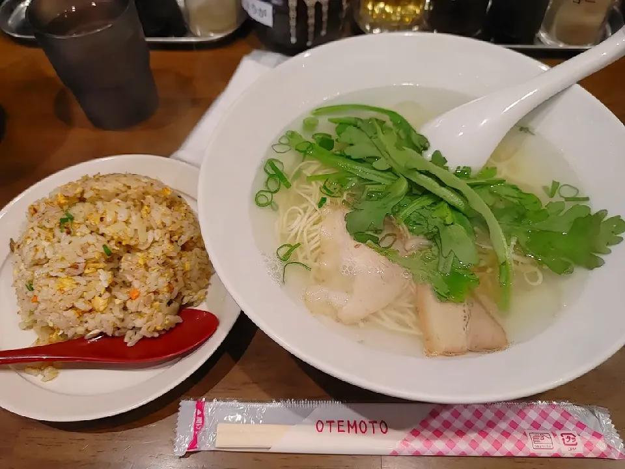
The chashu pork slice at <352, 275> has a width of 4.7 cm.
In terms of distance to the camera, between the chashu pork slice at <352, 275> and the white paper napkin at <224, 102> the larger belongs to the white paper napkin.
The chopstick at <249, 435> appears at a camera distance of 31.2 cm.
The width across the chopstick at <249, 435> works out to 1.2 cm.
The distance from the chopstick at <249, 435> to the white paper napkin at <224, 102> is 23.1 cm.
